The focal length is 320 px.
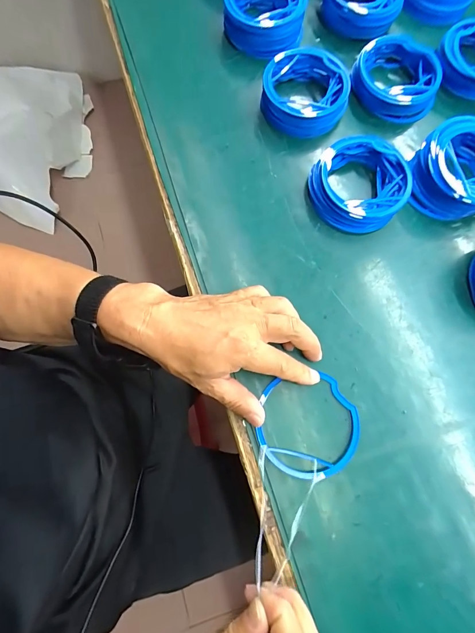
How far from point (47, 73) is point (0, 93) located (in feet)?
0.601

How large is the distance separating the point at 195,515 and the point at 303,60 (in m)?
0.643

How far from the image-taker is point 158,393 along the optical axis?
493mm

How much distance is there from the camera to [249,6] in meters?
0.415

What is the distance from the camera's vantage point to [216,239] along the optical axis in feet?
1.118

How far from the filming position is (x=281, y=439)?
0.292 meters

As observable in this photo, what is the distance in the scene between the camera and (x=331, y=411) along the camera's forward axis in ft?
0.995

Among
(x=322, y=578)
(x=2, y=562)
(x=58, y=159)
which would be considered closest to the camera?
(x=2, y=562)

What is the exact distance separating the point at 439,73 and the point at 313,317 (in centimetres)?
32.4

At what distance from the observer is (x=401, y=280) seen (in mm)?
337

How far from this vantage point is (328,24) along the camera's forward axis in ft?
1.411

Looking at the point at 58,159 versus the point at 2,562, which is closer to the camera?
the point at 2,562

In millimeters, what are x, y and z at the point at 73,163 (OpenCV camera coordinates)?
(-619, -578, 1223)

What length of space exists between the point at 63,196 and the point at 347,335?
3.842ft

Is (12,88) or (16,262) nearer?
(16,262)

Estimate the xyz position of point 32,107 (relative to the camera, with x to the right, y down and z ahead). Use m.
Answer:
(-0.693, -0.708, 1.096)

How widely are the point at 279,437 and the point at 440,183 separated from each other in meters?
0.309

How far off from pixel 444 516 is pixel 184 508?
1.232 ft

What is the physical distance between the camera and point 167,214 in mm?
346

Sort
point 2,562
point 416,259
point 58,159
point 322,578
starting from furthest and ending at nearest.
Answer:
point 58,159 → point 416,259 → point 322,578 → point 2,562

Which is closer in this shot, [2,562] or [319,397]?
[2,562]

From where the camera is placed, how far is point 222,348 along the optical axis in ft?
0.839

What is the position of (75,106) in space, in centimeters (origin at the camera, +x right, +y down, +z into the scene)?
(-58.7, -76.2, 117.2)
